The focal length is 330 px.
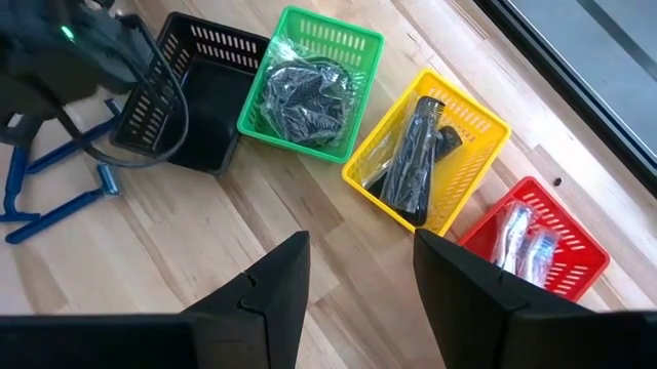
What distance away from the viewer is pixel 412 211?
35.5 cm

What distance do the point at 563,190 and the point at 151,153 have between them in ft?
1.492

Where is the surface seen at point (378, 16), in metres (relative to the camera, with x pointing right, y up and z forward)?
(0.056, 0.216, 0.425)

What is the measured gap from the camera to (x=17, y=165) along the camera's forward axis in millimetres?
342

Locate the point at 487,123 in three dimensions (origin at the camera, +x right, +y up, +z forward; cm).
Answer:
(16.1, 6.5, 34.9)

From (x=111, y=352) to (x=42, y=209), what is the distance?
41.5 cm

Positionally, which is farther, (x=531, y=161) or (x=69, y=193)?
(x=531, y=161)

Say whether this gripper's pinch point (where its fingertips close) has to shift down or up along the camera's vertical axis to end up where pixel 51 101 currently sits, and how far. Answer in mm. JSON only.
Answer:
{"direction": "up", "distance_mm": 71}

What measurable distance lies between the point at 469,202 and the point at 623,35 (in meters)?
1.736

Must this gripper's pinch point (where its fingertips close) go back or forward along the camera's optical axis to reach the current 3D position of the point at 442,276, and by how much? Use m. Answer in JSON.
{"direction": "back", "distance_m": 0.026}

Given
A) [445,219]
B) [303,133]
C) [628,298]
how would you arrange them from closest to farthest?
1. [445,219]
2. [303,133]
3. [628,298]

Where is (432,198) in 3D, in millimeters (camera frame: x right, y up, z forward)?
(109, -14, 368)

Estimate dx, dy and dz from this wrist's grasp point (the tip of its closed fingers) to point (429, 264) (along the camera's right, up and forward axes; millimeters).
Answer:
(15, -3, -19)

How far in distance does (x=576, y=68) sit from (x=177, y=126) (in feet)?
5.479

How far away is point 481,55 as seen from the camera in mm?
423

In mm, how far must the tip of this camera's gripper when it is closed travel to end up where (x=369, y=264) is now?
257

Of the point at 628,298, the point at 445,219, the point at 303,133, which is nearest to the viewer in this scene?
the point at 445,219

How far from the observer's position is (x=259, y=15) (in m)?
0.413

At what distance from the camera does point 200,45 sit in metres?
0.377

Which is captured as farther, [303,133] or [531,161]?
[531,161]

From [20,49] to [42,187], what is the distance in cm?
23.7

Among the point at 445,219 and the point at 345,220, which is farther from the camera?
the point at 345,220

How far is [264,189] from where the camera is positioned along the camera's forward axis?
36.6 cm

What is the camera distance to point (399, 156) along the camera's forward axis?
35.8 cm

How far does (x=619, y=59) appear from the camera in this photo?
4.759 feet

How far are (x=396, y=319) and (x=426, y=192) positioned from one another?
0.137m

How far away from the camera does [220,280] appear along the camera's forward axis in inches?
13.43
